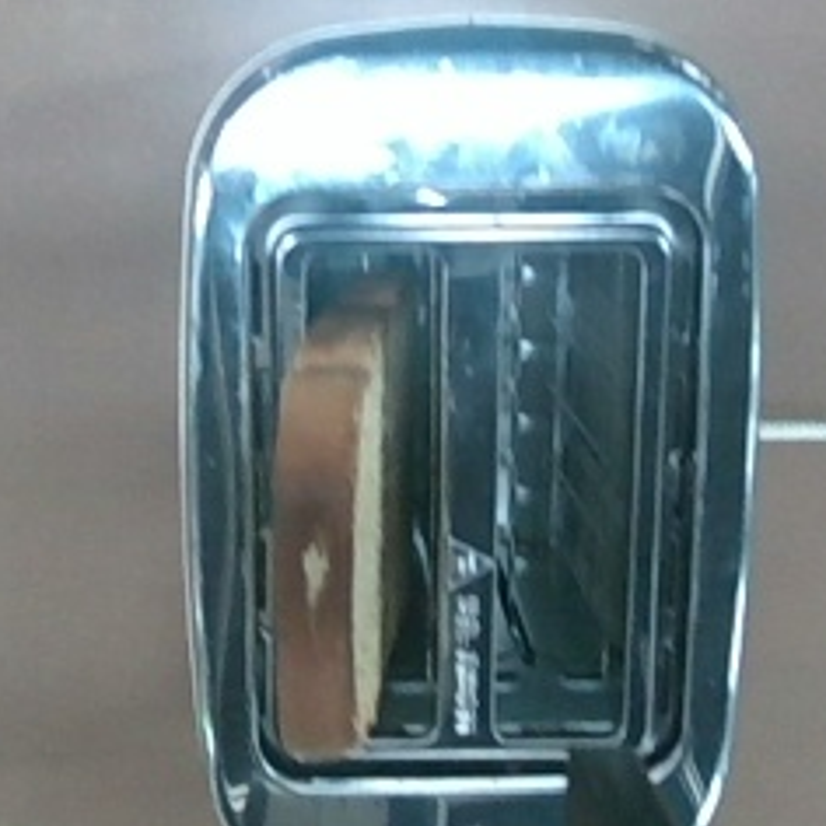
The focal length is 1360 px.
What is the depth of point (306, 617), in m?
0.320
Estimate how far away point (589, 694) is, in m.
0.396
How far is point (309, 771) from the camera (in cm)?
38.1
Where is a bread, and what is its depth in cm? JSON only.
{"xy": [344, 400], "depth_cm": 32.3}
